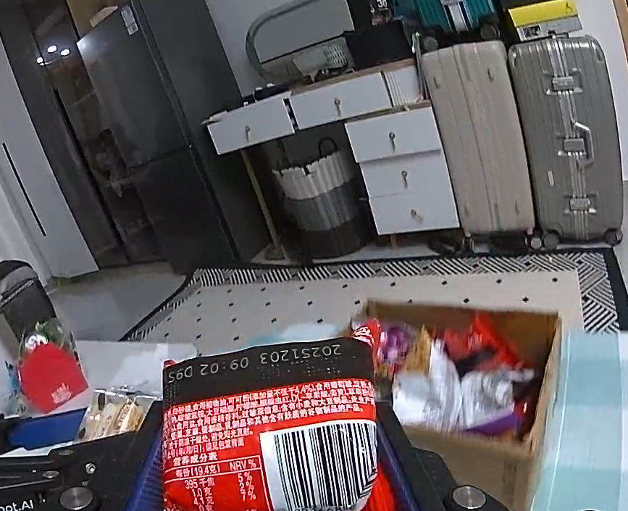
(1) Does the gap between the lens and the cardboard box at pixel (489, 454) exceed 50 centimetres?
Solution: no
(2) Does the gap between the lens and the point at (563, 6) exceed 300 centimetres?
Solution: no
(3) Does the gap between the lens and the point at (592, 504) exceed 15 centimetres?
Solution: yes
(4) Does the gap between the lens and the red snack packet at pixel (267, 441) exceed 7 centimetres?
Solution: yes
